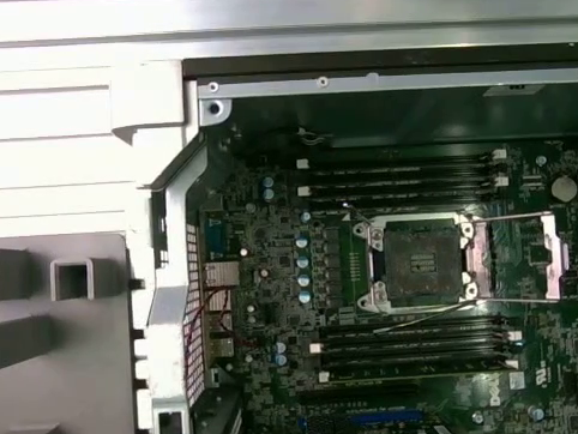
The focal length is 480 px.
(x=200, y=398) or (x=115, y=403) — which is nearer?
(x=200, y=398)

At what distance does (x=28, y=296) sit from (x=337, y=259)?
0.243 metres

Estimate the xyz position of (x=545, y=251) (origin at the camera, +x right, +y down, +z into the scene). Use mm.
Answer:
(199, 26, 361)

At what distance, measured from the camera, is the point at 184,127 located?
0.721 feet

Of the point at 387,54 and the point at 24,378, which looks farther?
the point at 24,378

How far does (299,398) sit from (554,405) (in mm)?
197

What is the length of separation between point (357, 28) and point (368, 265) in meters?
0.195

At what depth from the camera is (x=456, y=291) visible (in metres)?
0.355

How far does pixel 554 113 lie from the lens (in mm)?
288

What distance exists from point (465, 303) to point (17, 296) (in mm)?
339

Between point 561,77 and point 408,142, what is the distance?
14.7 centimetres

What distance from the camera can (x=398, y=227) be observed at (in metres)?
0.361

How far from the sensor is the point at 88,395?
36.7cm

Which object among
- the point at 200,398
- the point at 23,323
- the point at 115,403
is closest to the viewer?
the point at 200,398

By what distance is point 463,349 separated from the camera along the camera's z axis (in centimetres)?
34.9

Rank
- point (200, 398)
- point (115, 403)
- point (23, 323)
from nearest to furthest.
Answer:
point (200, 398), point (23, 323), point (115, 403)

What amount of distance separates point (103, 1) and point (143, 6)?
3.3 cm

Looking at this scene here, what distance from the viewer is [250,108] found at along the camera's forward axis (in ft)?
0.774

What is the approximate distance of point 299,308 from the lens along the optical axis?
35.7 centimetres

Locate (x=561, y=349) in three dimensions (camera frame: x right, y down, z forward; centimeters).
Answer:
(21.1, 10.2, 35.3)

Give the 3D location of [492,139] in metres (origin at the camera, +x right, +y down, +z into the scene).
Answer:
(0.156, -0.059, 0.363)

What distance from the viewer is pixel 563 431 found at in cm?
34.7

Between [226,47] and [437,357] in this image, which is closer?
[437,357]
